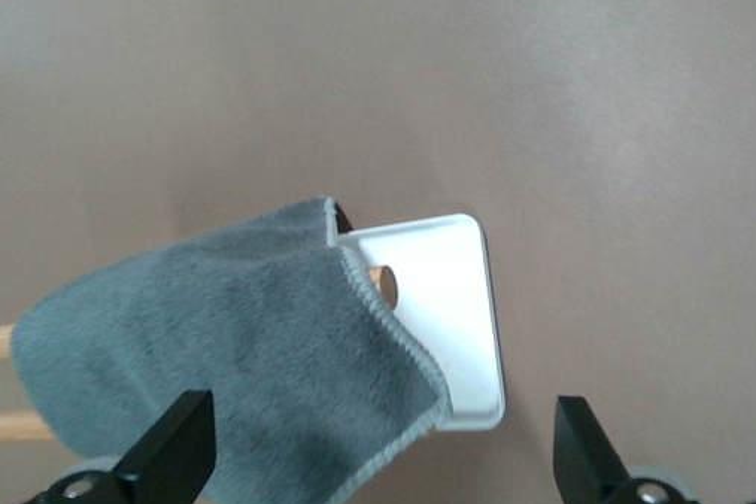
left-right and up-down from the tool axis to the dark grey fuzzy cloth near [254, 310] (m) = 0.045 to the left, 0.026 up
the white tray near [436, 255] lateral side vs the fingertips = right
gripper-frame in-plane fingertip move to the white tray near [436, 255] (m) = 0.017 to the right, 0.026 up
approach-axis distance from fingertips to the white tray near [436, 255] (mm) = 141
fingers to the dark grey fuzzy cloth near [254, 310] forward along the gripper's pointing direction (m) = 0.028
